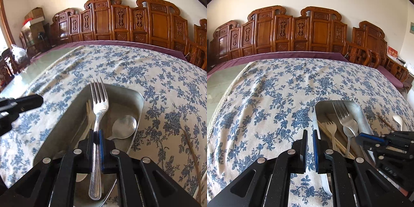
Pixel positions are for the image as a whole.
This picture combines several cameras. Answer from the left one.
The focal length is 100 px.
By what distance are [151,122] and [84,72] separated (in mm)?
275

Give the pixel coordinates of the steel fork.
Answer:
(98,102)

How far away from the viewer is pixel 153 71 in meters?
0.317

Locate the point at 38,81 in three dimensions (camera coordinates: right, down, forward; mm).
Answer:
(-292, -105, 370)

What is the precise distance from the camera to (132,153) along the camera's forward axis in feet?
0.516

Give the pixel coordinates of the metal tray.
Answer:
[138,99]

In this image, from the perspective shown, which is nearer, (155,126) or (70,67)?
(155,126)

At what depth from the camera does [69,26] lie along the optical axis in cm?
114.5

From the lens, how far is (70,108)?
17.5 centimetres

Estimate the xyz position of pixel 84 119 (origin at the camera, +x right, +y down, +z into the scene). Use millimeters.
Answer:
(-41, 34, 214)

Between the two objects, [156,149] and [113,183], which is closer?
[113,183]

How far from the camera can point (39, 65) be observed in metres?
0.535

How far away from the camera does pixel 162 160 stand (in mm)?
137

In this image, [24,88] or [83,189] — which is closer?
[83,189]

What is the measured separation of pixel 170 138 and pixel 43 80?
1.565ft

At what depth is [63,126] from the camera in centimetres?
16.4

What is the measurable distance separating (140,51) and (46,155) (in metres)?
0.581

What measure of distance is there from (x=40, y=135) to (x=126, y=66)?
36.0 cm

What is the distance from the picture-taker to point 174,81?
10.81 inches
